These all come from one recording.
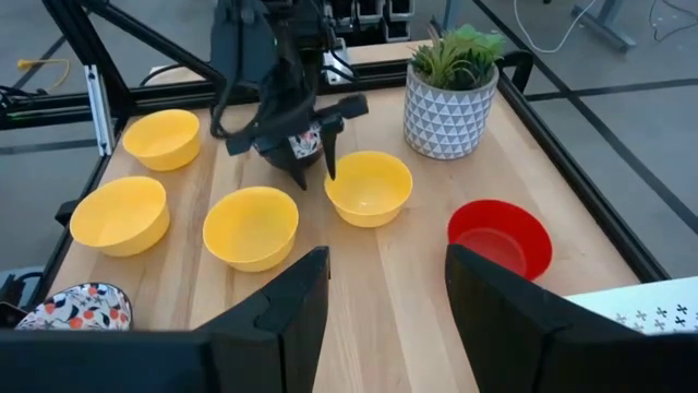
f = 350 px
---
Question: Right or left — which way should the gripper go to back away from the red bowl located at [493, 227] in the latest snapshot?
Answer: Left

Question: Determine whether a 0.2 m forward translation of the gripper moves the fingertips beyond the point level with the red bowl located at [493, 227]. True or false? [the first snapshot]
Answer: False

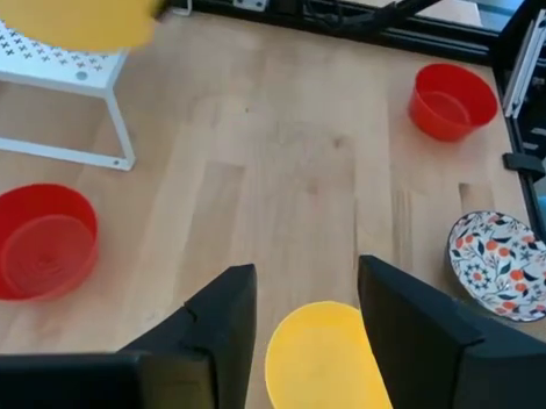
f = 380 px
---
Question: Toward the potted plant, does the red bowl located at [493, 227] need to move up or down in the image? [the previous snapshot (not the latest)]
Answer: Up

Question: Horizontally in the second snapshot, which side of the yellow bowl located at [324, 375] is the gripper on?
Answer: Left

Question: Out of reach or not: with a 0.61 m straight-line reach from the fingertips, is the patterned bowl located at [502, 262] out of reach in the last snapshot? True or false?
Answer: False

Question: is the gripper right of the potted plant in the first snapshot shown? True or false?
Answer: False

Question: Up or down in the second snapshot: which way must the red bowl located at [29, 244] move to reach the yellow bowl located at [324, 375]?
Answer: Down

